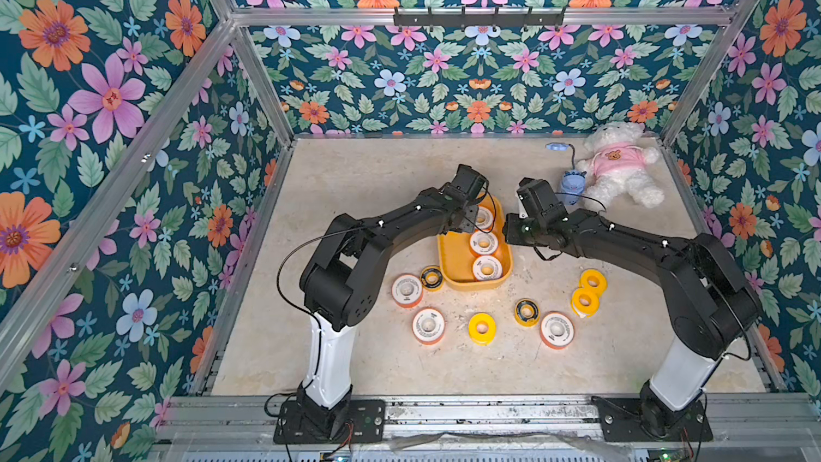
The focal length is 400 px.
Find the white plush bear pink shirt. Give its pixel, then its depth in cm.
(617, 161), 105.9 cm
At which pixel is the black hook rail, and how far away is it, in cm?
(428, 20), 93.7 cm
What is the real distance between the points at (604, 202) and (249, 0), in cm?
97.9
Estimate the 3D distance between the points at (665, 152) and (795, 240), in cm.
46.1
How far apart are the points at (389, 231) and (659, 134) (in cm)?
101.2
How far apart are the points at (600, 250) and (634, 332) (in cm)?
36.1
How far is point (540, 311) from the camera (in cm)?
88.8
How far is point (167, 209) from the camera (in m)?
0.785
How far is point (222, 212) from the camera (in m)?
0.964
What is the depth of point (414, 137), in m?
1.253
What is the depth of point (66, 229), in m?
0.570
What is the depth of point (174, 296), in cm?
80.0
